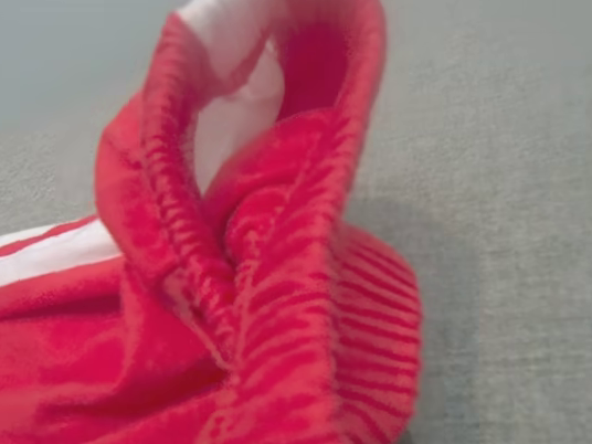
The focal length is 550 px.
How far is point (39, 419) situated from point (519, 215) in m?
0.128

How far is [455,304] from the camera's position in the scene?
123 millimetres

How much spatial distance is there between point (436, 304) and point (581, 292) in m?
0.030

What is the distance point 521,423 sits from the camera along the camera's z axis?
0.325 feet

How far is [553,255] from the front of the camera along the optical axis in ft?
0.403

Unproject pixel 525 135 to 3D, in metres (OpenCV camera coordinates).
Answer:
(0.066, -0.025, 0.158)

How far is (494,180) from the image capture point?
0.148 metres

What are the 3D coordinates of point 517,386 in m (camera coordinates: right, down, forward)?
(0.043, 0.032, 0.104)

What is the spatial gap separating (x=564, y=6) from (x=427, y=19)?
56 millimetres

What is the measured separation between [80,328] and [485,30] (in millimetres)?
181

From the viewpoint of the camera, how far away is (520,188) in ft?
0.465

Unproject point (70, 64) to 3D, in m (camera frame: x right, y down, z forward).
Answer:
(-0.263, -0.183, 0.637)

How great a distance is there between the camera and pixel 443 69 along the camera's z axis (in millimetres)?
204

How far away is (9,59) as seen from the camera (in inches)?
25.15

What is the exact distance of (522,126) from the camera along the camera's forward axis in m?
0.161

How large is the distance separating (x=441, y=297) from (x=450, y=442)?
35 mm

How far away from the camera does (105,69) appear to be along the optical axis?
633 millimetres
